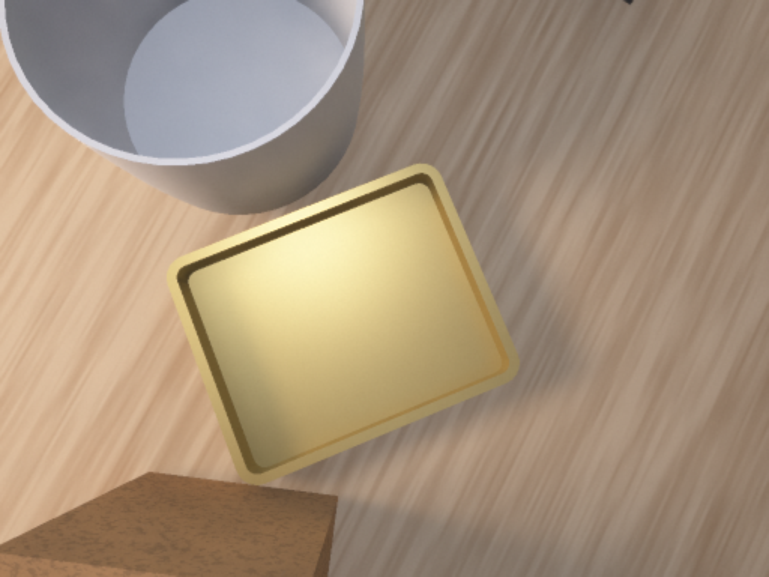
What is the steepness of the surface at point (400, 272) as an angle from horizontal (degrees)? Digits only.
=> 0
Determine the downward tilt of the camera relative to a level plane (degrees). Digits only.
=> 83
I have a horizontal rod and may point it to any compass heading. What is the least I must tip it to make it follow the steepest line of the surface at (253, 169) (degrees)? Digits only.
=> 89
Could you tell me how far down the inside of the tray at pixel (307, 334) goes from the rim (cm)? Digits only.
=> 2
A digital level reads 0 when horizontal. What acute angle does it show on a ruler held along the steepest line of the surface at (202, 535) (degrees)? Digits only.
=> 90
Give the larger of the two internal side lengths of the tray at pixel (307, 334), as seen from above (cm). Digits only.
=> 13
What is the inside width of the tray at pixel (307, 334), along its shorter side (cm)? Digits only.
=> 11
